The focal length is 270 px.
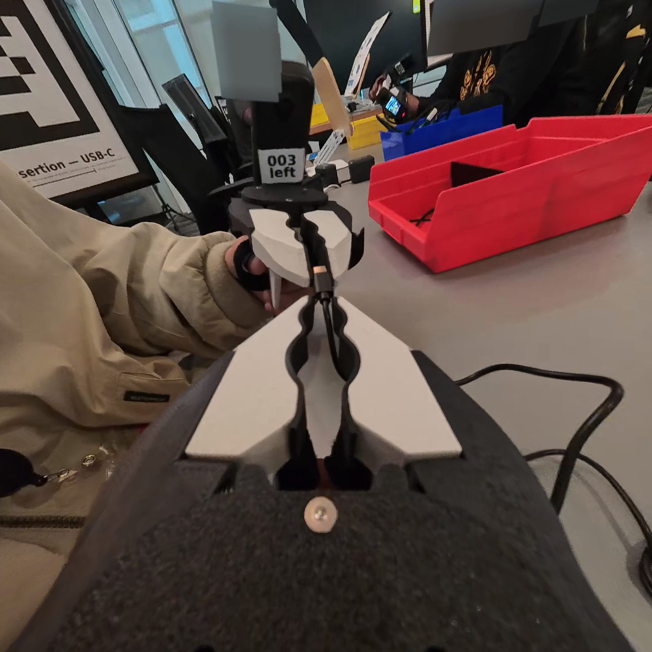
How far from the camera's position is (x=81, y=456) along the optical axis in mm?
230

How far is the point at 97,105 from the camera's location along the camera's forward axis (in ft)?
1.46

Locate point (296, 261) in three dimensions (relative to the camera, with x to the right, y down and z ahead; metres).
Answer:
(-0.016, -0.036, 0.152)

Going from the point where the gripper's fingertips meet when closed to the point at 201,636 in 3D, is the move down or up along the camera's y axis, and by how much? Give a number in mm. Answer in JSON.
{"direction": "down", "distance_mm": 58}

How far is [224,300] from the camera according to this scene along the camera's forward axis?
0.30 m

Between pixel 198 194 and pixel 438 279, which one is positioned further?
pixel 198 194

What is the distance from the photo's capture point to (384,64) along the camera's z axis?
9.634ft

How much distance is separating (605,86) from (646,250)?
1.20 metres

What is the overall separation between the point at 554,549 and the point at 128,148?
692 millimetres

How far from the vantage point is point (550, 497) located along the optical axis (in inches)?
6.08

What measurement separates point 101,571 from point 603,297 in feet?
1.23

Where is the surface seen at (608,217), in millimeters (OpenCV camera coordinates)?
(360, -138, 349)

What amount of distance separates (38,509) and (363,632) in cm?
28.3

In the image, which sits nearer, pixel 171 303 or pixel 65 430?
pixel 65 430

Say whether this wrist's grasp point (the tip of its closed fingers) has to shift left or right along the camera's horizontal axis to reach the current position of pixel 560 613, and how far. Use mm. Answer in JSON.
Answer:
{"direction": "right", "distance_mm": 34}

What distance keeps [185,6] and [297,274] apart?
5.64 meters

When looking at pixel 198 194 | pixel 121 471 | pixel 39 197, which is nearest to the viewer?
pixel 121 471

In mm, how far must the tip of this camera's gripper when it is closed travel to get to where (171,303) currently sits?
235

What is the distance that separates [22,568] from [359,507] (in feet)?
0.80

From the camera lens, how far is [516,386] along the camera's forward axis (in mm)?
210

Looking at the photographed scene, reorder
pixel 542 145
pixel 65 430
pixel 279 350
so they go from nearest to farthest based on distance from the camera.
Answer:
pixel 279 350 < pixel 65 430 < pixel 542 145

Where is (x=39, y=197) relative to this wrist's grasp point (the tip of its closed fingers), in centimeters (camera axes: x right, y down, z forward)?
(-29.4, -11.7, 13.0)

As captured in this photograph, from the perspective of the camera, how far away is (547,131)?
43.0 centimetres

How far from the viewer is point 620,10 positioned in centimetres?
90.9

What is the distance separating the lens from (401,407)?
0.243 ft

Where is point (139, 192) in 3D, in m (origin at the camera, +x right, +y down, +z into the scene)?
(-2.687, -1.921, 3.932)

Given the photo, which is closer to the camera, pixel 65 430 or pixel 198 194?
pixel 65 430
